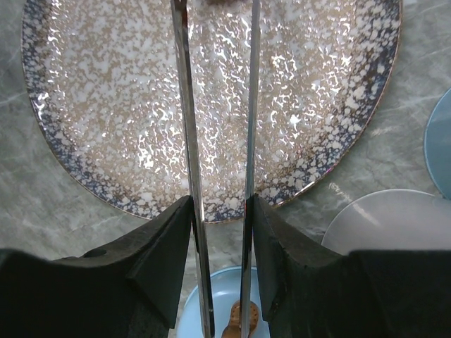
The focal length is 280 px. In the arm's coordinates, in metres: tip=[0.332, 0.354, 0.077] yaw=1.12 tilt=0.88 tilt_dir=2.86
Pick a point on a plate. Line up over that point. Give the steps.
Plate: pixel (99, 58)
Where the gripper would land: (238, 192)
Gap right in the picture ≈ -0.114 m
Gap up in the picture ≈ 0.106 m
Picture right, in the arm's axes = (cos(yaw), sin(yaw)) = (cos(1.12), sin(1.12)) = (0.436, 0.900)
Picture up, in the arm's axes = (-sin(yaw), cos(yaw)) = (-0.900, 0.436)
Move = gap right * picture right + gap up * picture up = -0.114 * (0.436, 0.900) + 0.106 * (-0.900, 0.436) = (-0.145, -0.056) m
Target = tip + move = (0.332, 0.354) + (-0.145, -0.056) = (0.187, 0.298) m
Distance to move = sqrt((-0.145)^2 + (-0.056)^2) = 0.155 m
Already lined up (within 0.02 m)? 0.155 >= 0.02, so no
